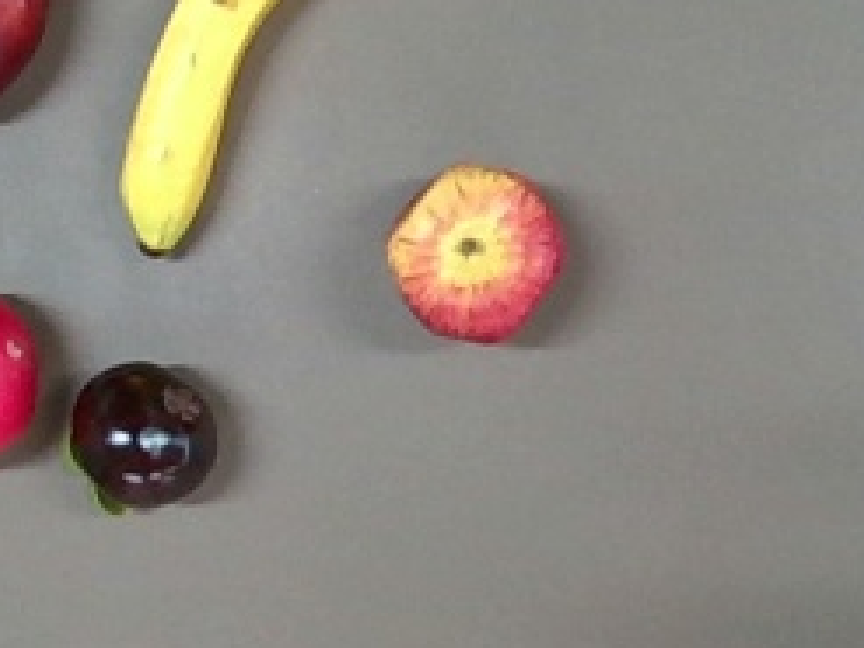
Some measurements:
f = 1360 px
The dark plum at column 141, row 429 is roughly 5.9 cm across.
